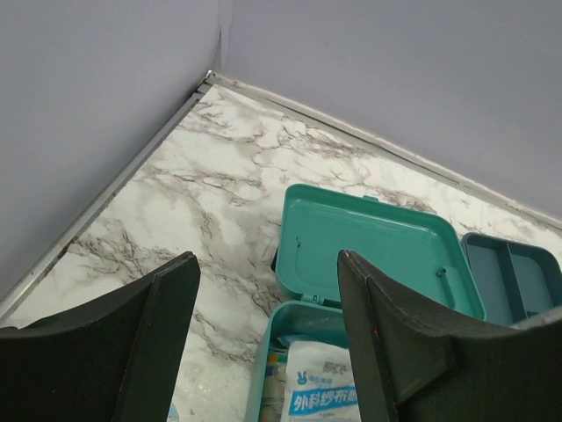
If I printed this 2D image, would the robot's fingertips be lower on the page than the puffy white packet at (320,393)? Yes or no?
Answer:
No.
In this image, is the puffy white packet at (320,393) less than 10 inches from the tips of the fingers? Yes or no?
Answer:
Yes.
